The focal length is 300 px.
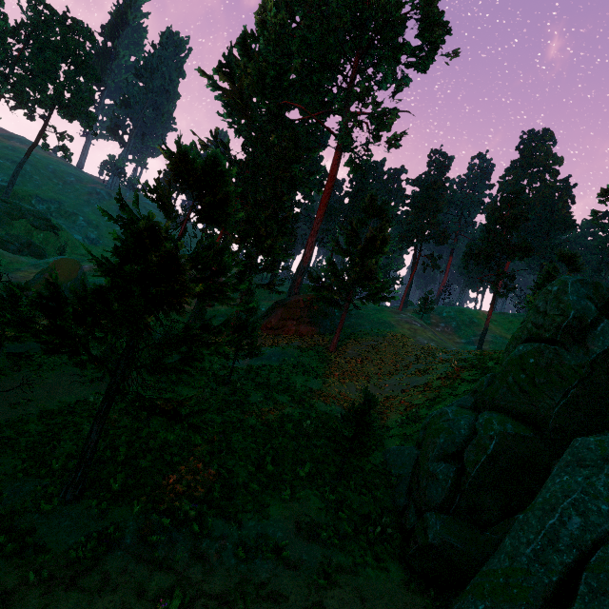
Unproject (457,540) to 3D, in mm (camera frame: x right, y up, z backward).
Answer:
(4393, -6801, -8758)

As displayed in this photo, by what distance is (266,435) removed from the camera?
13.8 meters

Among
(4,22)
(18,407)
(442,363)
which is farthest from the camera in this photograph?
(4,22)

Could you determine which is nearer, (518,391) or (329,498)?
(329,498)

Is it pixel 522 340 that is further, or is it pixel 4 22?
pixel 4 22

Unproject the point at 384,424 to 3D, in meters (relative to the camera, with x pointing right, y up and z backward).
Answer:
(4.94, -7.39, -18.70)

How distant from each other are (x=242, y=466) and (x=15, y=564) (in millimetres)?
6194

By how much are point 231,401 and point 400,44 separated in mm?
40499

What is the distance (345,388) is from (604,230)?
73.4 m

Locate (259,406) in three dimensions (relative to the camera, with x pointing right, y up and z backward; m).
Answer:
(-2.54, -5.76, -17.14)

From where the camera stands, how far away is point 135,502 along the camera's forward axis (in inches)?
347

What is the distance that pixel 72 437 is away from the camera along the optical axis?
12.8m

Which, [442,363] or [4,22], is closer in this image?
[442,363]

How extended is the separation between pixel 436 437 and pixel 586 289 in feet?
27.3

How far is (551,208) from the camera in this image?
65562 millimetres

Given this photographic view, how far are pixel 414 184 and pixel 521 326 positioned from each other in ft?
208

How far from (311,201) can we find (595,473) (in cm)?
6445

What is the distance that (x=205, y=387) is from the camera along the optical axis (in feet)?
66.7

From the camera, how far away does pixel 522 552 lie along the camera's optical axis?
6.68 m

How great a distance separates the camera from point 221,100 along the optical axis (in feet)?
143

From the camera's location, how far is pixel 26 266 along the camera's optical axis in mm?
38750

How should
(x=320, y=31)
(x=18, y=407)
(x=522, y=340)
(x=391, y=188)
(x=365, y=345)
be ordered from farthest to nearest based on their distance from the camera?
1. (x=391, y=188)
2. (x=320, y=31)
3. (x=365, y=345)
4. (x=18, y=407)
5. (x=522, y=340)

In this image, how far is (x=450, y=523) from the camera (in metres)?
9.26
